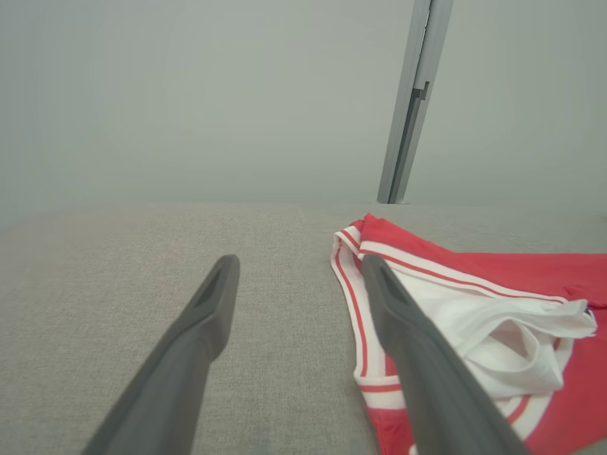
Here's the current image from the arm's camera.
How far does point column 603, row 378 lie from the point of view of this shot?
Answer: It's 0.176m away.
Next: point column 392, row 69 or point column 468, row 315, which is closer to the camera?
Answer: Looks like point column 468, row 315.
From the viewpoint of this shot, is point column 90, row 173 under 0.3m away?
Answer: no
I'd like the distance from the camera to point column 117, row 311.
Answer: The depth is 0.224m.
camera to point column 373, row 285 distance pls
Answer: Maybe 0.091m.
